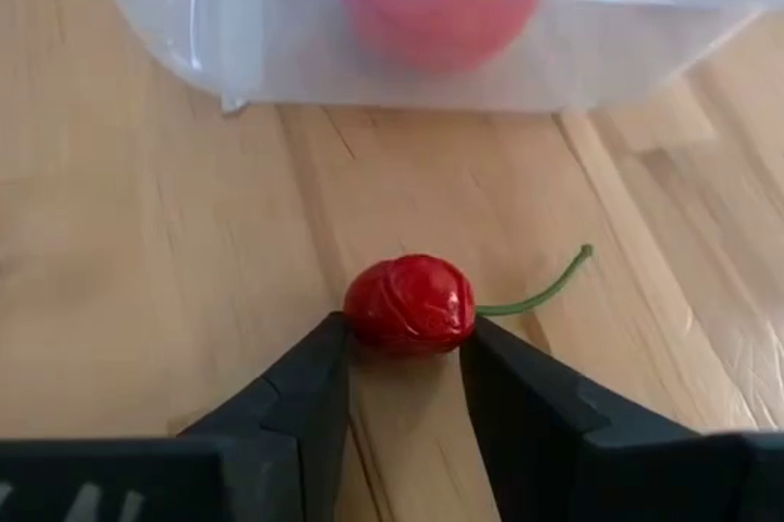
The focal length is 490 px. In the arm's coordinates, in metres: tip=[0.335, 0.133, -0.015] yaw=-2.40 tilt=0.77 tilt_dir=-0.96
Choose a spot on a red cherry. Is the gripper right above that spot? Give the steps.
Red cherry: at (410, 300)
Where the gripper would land: (411, 337)
Offset right in the picture: about -0.004 m
Offset up in the picture: about 0.003 m
Picture right, in the arm's axes = (cos(yaw), sin(yaw)) = (cos(-2.40), sin(-2.40)) = (-0.737, -0.675)
Picture up, in the arm's axes = (-sin(yaw), cos(yaw)) = (0.675, -0.737)
Move = offset right * picture right + offset up * picture up = -0.004 * (-0.737, -0.675) + 0.003 * (0.675, -0.737) = (0.005, 0.000) m
Goal = tip + move = (0.335, 0.133) + (0.005, 0.000) = (0.340, 0.133) m
Length of the move = sqrt(0.005^2 + 0.000^2) = 0.005 m
Lined up (within 0.02 m)? 0.005 < 0.02, so yes
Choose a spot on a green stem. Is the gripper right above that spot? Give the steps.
Green stem: at (539, 298)
Where the gripper would land: (411, 337)
Offset right in the picture: about 0.033 m
Offset up in the picture: about 0.011 m
Picture right, in the arm's axes = (cos(yaw), sin(yaw)) = (cos(-2.40), sin(-2.40)) = (-0.737, -0.675)
Picture up, in the arm's axes = (-sin(yaw), cos(yaw)) = (0.675, -0.737)
Move = offset right * picture right + offset up * picture up = 0.033 * (-0.737, -0.675) + 0.011 * (0.675, -0.737) = (-0.017, -0.030) m
Goal = tip + move = (0.335, 0.133) + (-0.017, -0.030) = (0.318, 0.103) m
Length of the move = sqrt((-0.017)^2 + (-0.030)^2) = 0.034 m
Lined up (within 0.02 m)? 0.034 >= 0.02, so no
